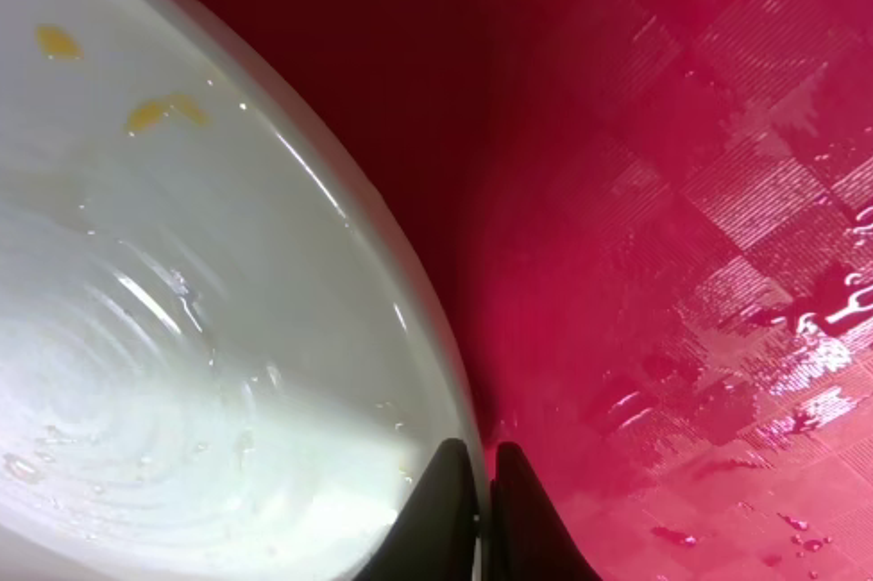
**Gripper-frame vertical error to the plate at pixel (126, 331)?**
1.7 cm up

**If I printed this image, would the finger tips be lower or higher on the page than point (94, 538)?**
higher

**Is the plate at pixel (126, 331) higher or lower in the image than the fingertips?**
higher

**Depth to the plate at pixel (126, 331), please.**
10.2 cm

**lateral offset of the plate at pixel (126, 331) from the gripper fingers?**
6.2 cm to the left

